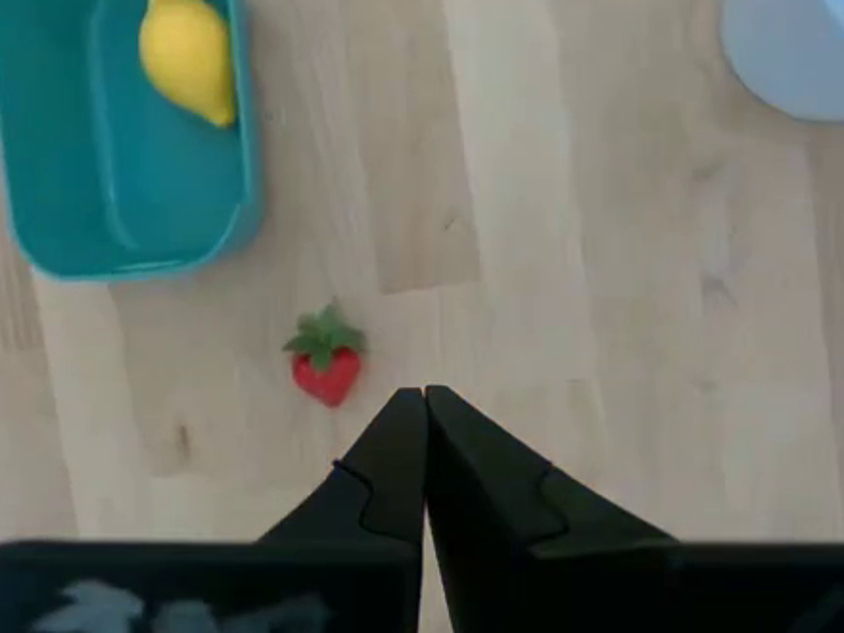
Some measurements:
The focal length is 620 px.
Distance of the red toy strawberry at (328, 342) relative to the small teal-blue rectangular plastic tub at (133, 179)? (Unit: cm) Answer in a sentence.
=> As the crow flies, the small teal-blue rectangular plastic tub at (133, 179) to the red toy strawberry at (328, 342) is 13.2 centimeters.
Estimate the camera's range to the yellow toy lemon at (185, 31). (Unit: cm) Answer in a sentence.
=> The distance from the camera to the yellow toy lemon at (185, 31) is 25.9 centimeters.
How much jaw opening does the red toy strawberry at (328, 342) require? (Unit: cm) Answer in a sentence.
=> The width of the red toy strawberry at (328, 342) is 3.3 centimeters.
